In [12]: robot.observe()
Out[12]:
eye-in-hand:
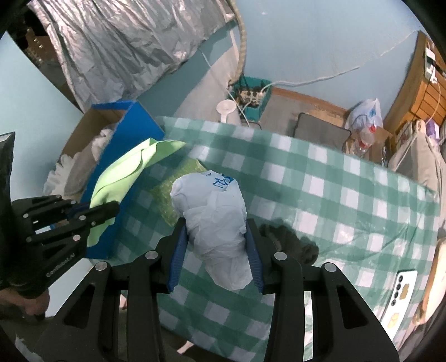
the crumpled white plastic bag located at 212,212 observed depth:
10 cm
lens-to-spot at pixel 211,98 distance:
100 cm
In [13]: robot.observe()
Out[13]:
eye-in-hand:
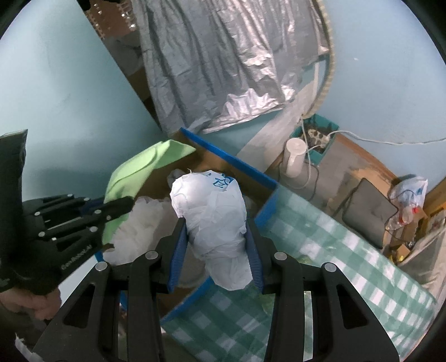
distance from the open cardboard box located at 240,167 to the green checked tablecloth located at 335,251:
24 cm
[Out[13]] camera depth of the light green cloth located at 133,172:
16 cm
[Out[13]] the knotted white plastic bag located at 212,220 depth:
10 cm
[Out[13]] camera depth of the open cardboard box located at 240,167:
27 cm
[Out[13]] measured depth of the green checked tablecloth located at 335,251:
24 cm
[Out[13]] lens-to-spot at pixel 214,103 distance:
42 cm
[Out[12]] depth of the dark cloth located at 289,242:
19 cm
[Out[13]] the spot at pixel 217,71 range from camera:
36 cm
